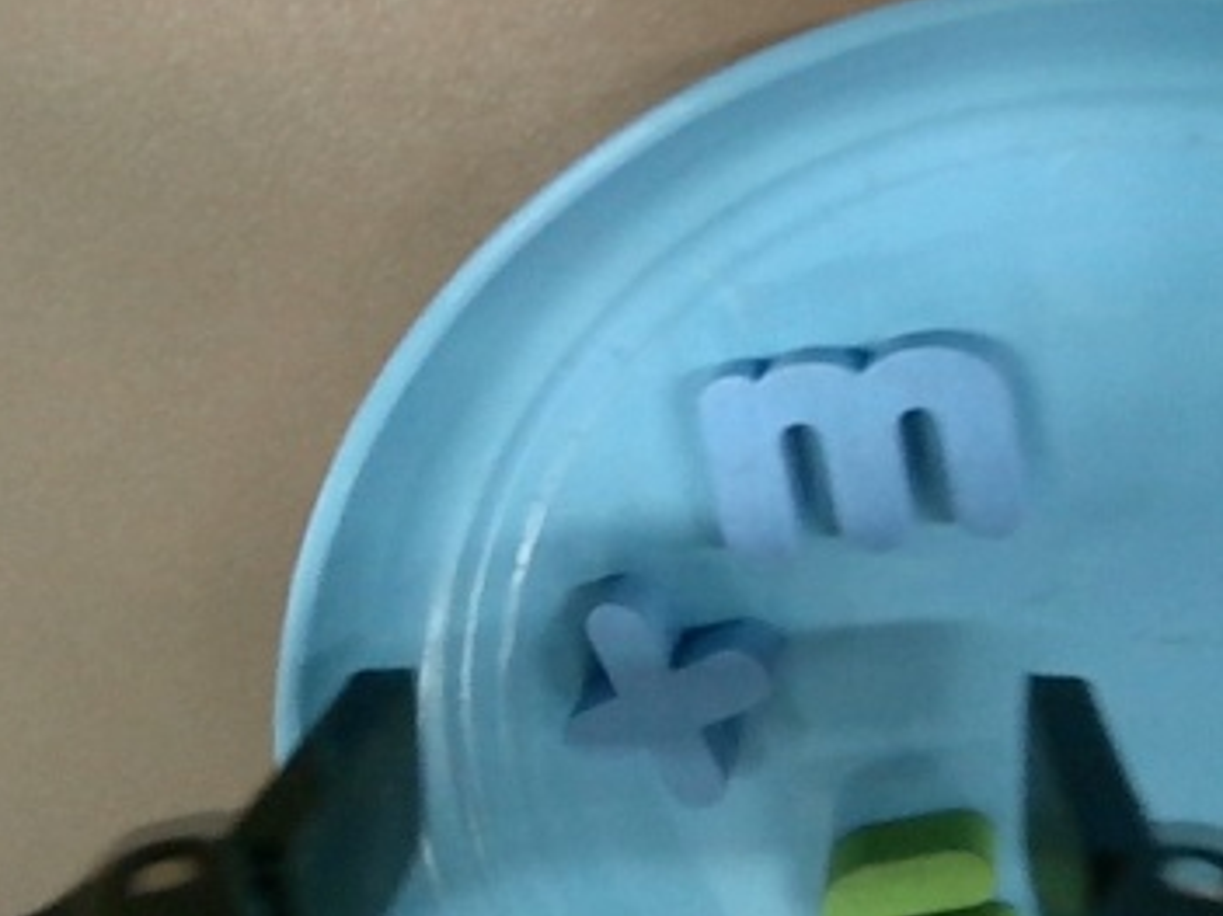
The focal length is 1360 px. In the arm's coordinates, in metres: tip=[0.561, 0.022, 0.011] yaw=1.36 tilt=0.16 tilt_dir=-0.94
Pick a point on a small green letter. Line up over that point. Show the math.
Small green letter: at (921, 907)
Spot straight below the gripper: (723, 755)
Error right in the image ≈ 0.024 m
Error up in the image ≈ -0.021 m
Image right, in the arm's axes = (cos(yaw), sin(yaw)) = (cos(1.36), sin(1.36)) = (0.209, 0.978)
Image up, in the arm's axes = (-sin(yaw), cos(yaw)) = (-0.978, 0.209)
Move = error right × image right + error up × image up = 0.024 × (0.209, 0.978) + (-0.021) × (-0.978, 0.209) = (0.026, 0.019) m
New position = tip + move = (0.561, 0.022) + (0.026, 0.019) = (0.587, 0.041) m
Distance to move = √(0.026² + 0.019²) = 0.032 m
Lined up before moving (within 0.02 m)? 0.032 ≥ 0.02, so no
